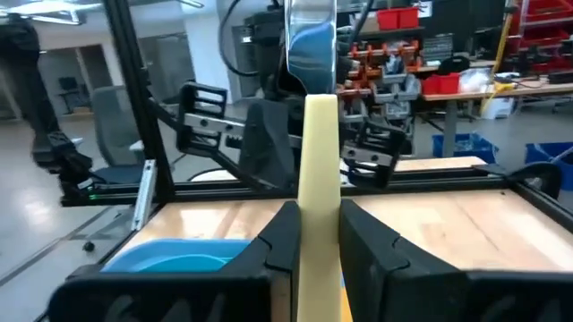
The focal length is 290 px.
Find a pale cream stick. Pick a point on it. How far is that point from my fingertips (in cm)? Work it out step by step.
Where the fingertips would meet: at (315, 211), depth ≈ 10.9 cm
Pale cream stick: at (319, 182), depth ≈ 10.0 cm
Forward = object depth − fingertip depth = 10.0 − 10.9 = -0.9 cm
Right of the fingertips ≈ 0.0 cm
Down from the fingertips ≈ -1.2 cm
Straight-line distance = √(forward² + right² + down²) = √((-0.9)² + 0.0² + (-1.2)²) = 1.5 cm
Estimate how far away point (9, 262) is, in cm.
191.7
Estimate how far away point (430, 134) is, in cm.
330.8
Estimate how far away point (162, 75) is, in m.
5.005
